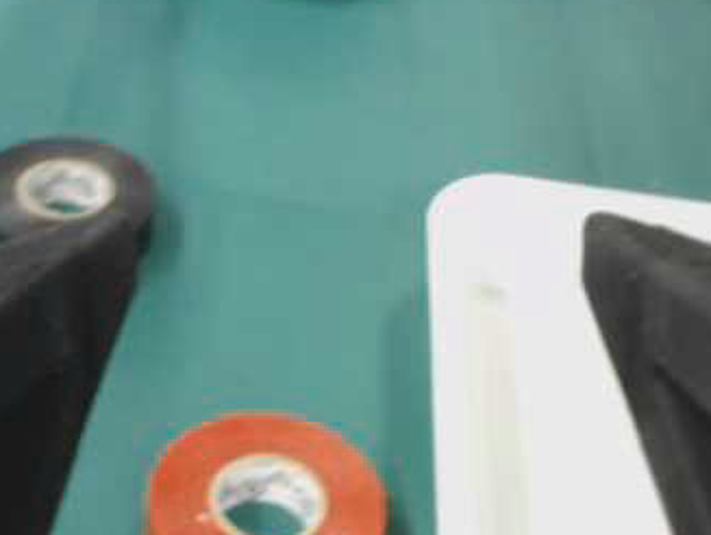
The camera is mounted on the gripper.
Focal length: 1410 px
how far away is point (409,479) from the red-orange roll at (268,518) -> 0.052 m
What is the distance between the camera and the red-orange roll at (268,518)? -> 0.455 m
What's the depth to point (172,290)? -> 0.533 m
Give me the range from the camera to point (514,42). -> 0.726 m
Point (209,255) and point (298,418): which of them is farther from the lens? -> point (209,255)
Need depth of the case at (551,420) from the camera. -> 0.510 m
I'm wondering how far the case at (551,420) is from point (533,507). -> 0.043 m
Give the depth of point (533,507) relative to the camera. -> 0.477 m
